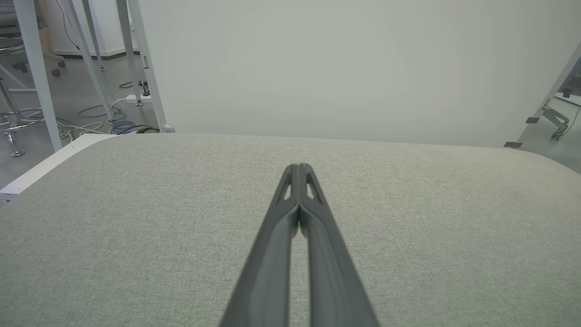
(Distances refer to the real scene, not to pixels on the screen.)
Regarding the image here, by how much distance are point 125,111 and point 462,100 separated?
173.2cm

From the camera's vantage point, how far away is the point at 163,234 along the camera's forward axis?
24.8 centimetres

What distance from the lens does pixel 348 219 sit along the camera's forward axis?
281 millimetres

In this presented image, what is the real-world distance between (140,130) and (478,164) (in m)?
1.30

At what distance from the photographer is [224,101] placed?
67.6cm

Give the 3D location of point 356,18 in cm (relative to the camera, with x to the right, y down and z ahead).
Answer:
(16.3, -33.8, 54.1)

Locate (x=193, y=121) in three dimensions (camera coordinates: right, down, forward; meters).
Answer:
(-0.315, -0.110, 0.722)

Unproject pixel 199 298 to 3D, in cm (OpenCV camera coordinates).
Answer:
(-8.2, 13.1, 19.8)

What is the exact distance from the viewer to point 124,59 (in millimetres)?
2448

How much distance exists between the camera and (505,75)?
1.957 feet

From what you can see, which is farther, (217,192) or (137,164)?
(137,164)

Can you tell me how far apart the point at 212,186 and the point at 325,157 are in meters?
0.20

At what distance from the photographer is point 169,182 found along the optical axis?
0.32m

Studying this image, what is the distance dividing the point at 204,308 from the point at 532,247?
1.285ft

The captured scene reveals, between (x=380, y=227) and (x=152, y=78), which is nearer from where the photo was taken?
(x=380, y=227)

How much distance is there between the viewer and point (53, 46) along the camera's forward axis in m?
2.23

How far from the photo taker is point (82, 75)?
1.94 meters

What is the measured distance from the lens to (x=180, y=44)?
1.938 feet

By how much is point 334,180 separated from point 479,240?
19.5 cm

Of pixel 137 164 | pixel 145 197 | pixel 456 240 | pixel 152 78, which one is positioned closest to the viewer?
pixel 456 240

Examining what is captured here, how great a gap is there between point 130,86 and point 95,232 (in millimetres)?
1923

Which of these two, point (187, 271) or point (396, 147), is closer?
point (187, 271)

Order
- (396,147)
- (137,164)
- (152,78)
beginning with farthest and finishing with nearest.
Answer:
(152,78)
(396,147)
(137,164)
